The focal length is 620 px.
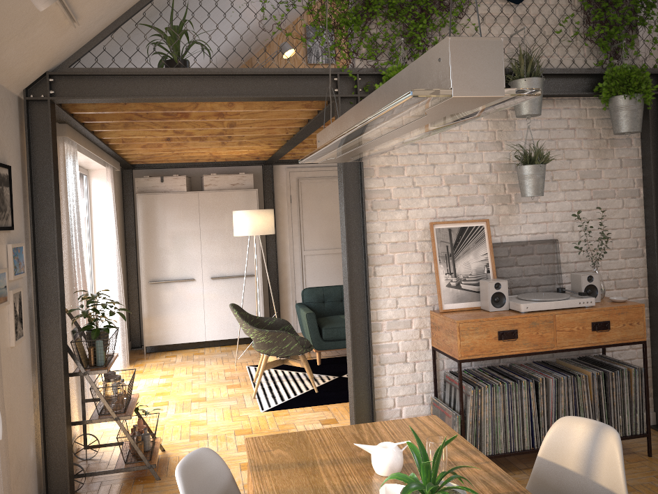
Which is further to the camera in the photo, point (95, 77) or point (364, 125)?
point (95, 77)

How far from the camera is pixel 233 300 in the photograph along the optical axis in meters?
7.95

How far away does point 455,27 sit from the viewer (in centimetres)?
394

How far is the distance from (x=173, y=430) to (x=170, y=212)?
11.5ft

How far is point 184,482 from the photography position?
203 centimetres

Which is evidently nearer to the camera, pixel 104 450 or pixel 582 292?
pixel 582 292

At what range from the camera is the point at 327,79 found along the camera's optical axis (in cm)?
384

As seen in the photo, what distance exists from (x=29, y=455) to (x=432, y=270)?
2596 millimetres

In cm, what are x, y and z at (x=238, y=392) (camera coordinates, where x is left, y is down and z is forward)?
(85, 136, 586)

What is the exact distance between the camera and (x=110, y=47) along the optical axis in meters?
3.91

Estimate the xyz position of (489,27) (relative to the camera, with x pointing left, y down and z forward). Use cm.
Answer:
(-108, -148, 410)

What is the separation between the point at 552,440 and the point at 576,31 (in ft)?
9.53

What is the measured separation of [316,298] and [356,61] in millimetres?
3817

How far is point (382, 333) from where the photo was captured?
4025 mm

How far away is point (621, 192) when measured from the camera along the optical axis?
171 inches

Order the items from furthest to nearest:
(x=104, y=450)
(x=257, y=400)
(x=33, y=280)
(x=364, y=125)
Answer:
(x=257, y=400), (x=104, y=450), (x=33, y=280), (x=364, y=125)

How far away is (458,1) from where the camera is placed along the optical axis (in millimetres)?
3951

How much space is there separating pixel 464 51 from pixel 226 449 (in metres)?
3.87

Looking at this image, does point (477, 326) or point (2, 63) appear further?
point (477, 326)

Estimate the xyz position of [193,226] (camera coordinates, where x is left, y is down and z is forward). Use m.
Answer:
(1.71, -0.26, 7.81)

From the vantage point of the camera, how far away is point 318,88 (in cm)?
383

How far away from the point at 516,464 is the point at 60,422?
2.76m

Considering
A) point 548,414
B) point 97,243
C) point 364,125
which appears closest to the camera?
point 364,125
